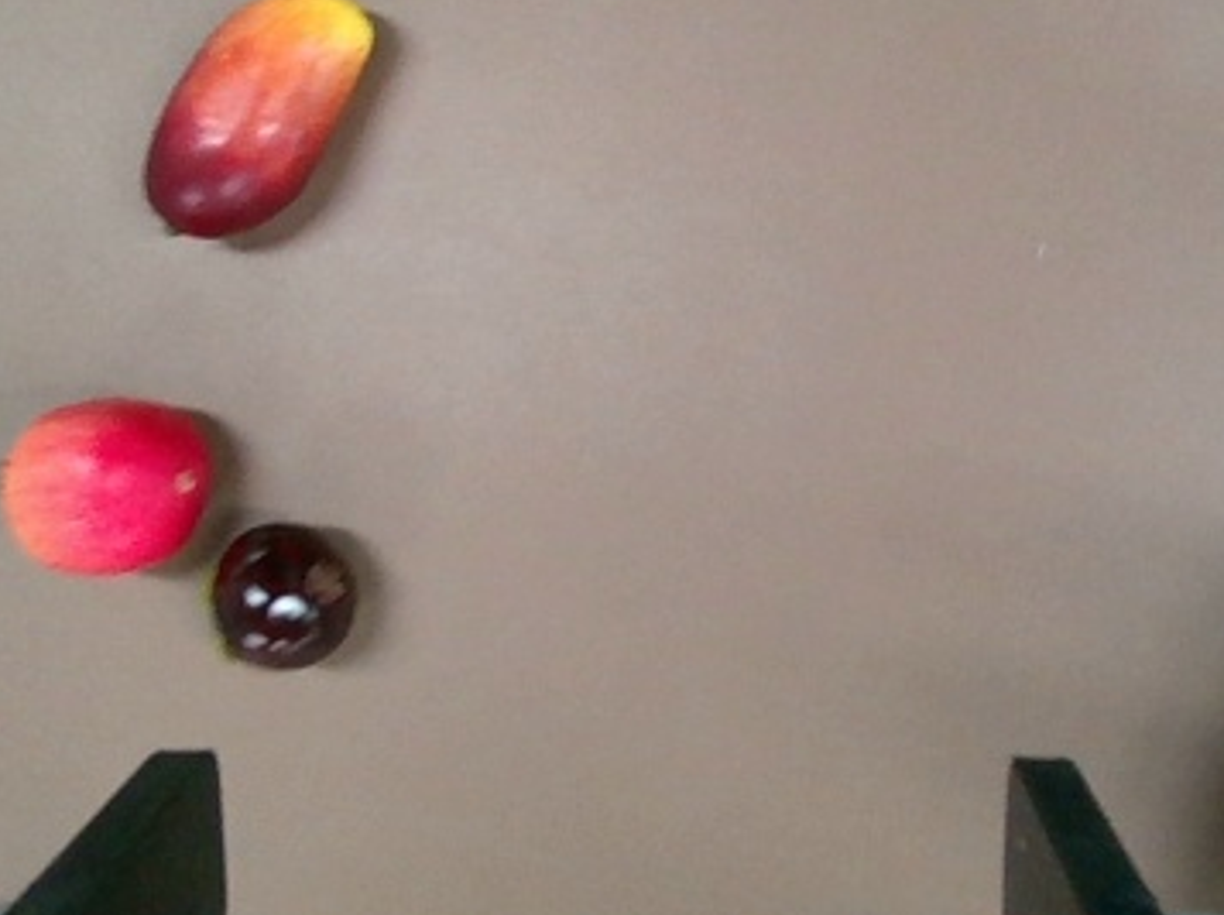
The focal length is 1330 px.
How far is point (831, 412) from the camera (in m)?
0.570
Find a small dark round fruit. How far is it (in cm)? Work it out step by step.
Position in the image: (279, 594)
Endpoints: (210, 598), (354, 598)
Size in pixels = 354 - 210 = 144 px
Actual size ≈ 5.7 cm
Depth = focal length × actual size / size in pixels = 1330 × 5.7 / 144 = 52.6 cm
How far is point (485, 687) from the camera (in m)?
0.577
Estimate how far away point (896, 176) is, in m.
0.572
